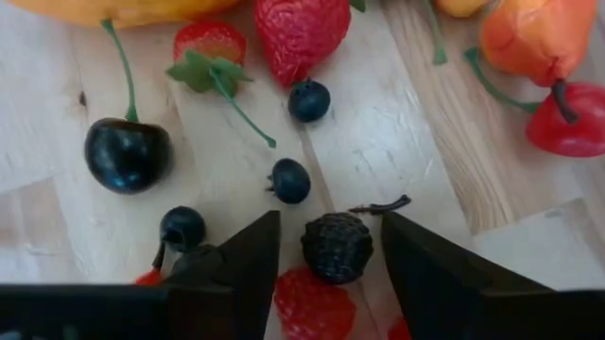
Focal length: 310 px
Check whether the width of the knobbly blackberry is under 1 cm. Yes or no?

No

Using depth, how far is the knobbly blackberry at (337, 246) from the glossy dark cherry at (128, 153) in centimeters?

7.2

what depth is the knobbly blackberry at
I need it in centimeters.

9.7

